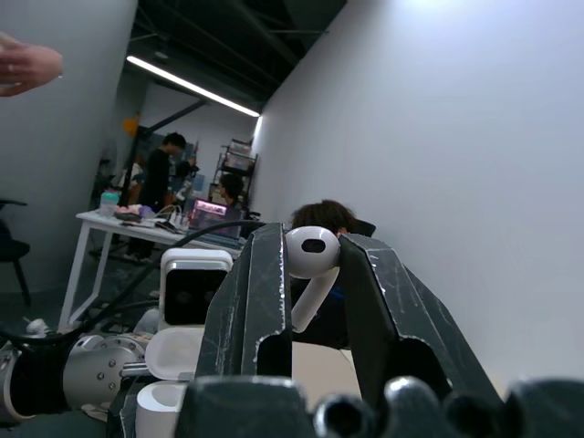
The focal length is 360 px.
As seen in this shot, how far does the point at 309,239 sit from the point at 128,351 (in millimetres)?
236

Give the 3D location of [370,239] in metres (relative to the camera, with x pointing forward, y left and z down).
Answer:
(0.092, -0.021, 0.006)

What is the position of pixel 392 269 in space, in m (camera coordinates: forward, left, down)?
(0.073, -0.021, 0.011)

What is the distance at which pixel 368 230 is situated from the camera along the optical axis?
4.774 feet

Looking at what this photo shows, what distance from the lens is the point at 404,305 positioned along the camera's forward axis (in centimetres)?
6.5

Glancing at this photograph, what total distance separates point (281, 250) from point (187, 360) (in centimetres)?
14.5

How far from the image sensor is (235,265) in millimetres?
79

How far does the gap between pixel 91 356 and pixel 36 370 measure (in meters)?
0.047

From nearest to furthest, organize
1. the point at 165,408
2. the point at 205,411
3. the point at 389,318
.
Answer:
the point at 205,411
the point at 389,318
the point at 165,408

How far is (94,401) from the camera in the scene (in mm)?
281

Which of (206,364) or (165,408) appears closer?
(206,364)

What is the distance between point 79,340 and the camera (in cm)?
29.0

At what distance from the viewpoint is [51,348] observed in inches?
11.25

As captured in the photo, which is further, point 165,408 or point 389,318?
point 165,408

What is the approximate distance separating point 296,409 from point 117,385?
286 mm

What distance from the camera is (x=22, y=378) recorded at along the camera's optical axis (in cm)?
28.3

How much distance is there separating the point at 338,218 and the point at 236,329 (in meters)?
1.358

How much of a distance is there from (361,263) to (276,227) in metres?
0.026

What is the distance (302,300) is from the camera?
0.391ft

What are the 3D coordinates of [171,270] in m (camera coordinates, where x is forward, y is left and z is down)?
(0.219, 0.071, 0.032)

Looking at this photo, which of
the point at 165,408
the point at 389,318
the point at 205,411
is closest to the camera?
the point at 205,411

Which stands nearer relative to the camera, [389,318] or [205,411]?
[205,411]

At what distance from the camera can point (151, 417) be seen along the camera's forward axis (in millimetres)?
151
